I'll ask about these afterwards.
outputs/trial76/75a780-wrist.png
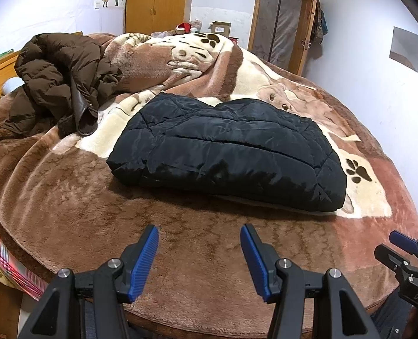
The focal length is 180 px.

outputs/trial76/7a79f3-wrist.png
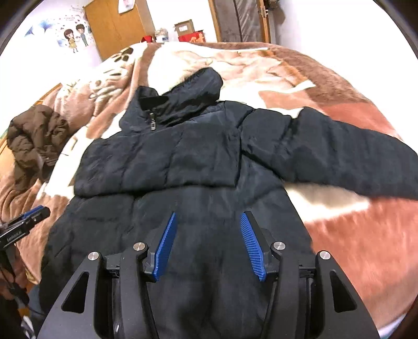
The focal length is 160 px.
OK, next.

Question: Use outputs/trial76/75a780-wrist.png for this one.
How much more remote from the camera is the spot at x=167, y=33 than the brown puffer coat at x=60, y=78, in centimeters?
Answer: 119.7

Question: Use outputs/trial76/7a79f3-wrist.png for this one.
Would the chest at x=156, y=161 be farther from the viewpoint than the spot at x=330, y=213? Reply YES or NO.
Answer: YES

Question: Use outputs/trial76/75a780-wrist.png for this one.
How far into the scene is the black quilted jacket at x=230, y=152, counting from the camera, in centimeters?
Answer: 29.0

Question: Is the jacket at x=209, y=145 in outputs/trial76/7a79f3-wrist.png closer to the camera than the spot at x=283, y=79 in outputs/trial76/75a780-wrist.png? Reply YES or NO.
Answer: YES

